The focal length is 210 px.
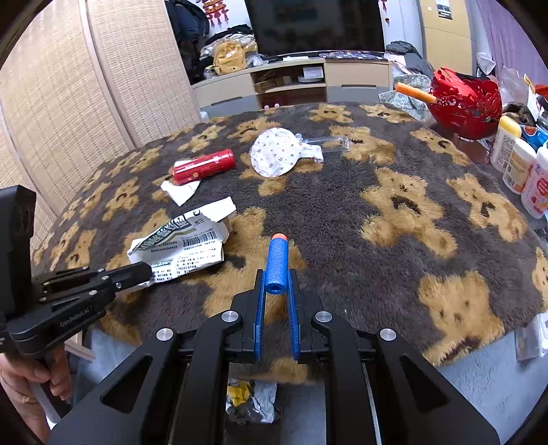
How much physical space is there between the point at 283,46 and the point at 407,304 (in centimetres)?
187.1

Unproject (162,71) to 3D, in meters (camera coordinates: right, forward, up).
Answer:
(-0.542, 0.717, 0.749)

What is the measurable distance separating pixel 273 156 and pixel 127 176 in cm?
37.4

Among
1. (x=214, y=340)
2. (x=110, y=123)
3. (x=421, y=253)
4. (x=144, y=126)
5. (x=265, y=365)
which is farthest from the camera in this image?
(x=144, y=126)

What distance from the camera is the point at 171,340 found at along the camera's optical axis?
0.062 m

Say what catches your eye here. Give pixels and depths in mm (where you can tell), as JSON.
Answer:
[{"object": "blanket", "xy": [343, 212], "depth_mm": 197}, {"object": "woven screen", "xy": [68, 102]}, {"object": "wrapper", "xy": [184, 240], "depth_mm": 180}]

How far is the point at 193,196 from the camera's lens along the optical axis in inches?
10.66

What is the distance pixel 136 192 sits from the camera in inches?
12.94

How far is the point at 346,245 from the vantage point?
0.563ft

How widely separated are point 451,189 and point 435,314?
0.543 feet

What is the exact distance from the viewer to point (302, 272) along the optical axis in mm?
164

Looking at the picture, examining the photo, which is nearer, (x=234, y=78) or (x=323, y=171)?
(x=323, y=171)

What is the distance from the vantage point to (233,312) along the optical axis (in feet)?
0.262

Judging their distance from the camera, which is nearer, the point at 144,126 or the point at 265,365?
the point at 265,365

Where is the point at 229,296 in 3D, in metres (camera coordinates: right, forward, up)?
(-0.036, 0.162, -0.058)

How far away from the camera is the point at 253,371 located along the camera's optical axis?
122 millimetres

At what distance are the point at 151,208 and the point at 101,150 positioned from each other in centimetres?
67.0

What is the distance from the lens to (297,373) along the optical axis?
115mm
